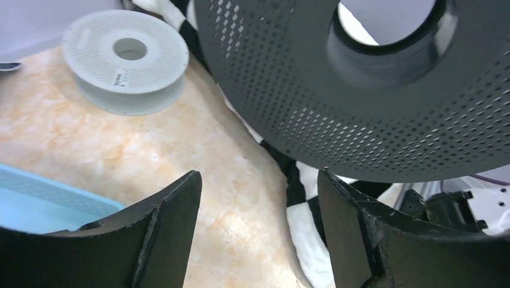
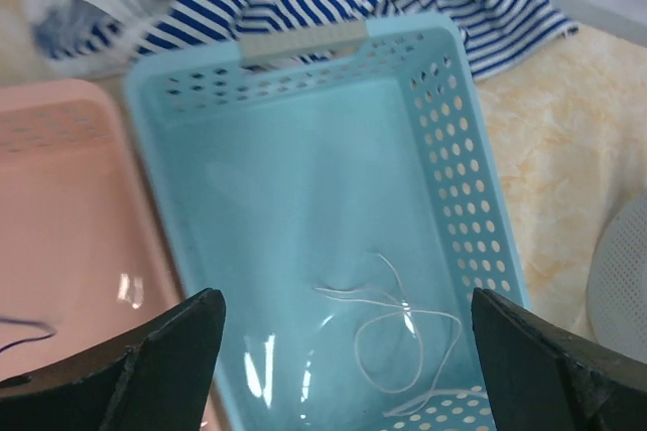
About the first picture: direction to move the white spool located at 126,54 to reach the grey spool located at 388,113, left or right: right
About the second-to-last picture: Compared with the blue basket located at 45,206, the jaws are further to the right in the image.
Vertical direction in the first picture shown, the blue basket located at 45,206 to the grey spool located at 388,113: up.
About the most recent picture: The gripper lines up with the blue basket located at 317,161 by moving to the left.
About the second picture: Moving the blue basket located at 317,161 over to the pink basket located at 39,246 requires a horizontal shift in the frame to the left.
